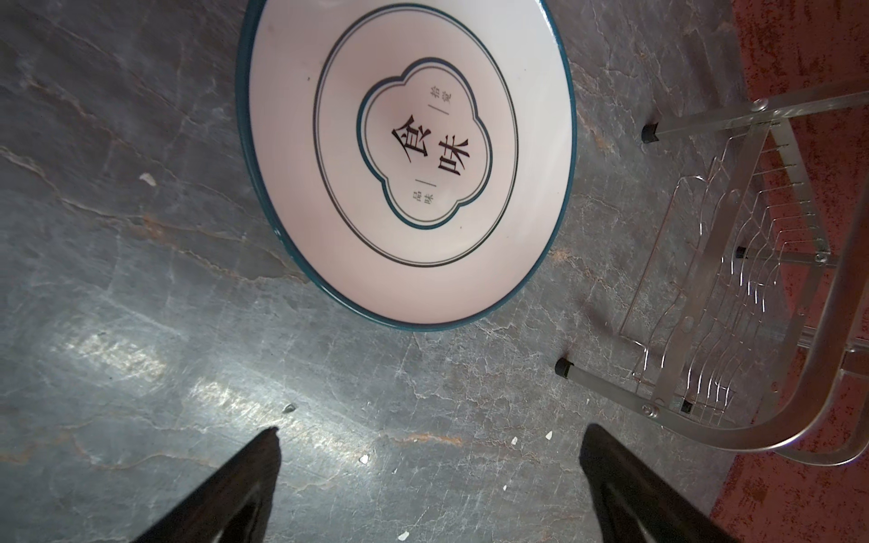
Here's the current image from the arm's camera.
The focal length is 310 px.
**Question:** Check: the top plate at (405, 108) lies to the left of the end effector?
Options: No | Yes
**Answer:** Yes

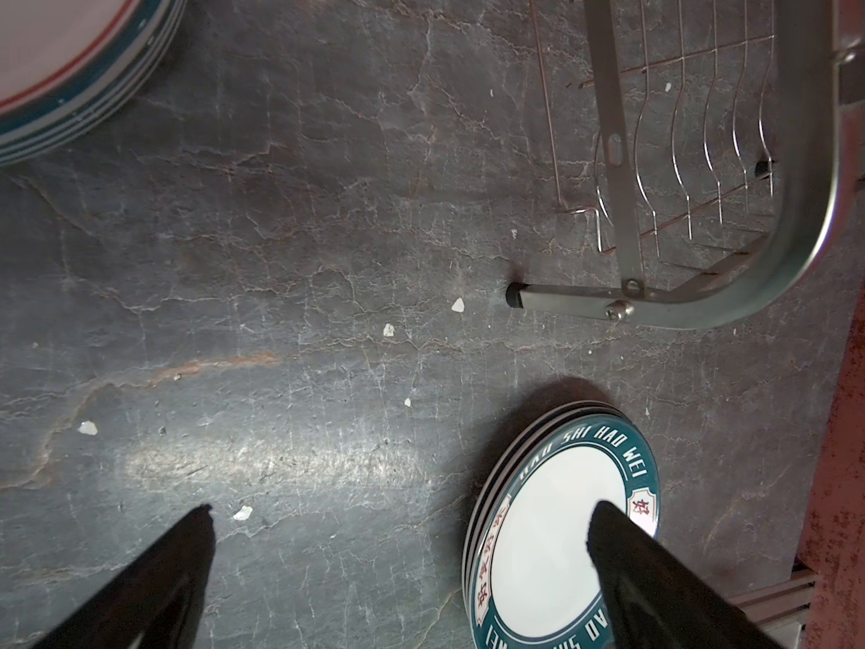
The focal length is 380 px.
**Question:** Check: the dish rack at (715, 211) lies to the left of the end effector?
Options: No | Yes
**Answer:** No

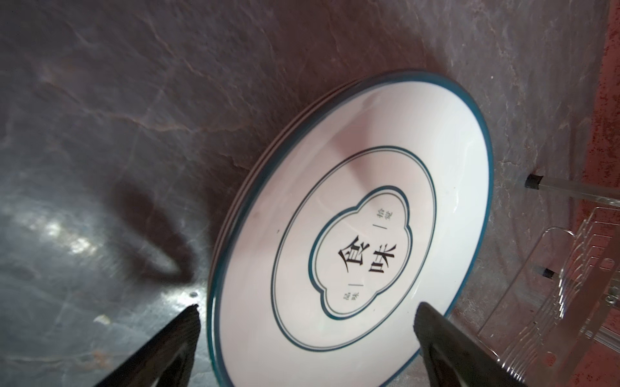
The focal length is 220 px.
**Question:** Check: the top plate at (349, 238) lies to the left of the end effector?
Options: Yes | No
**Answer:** No

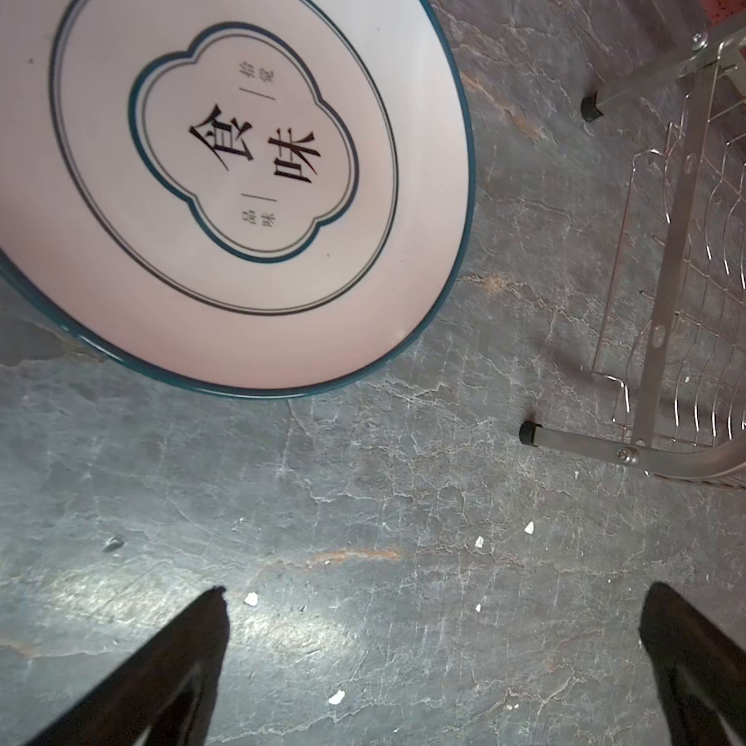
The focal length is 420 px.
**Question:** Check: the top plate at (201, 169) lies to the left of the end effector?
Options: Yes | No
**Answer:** Yes

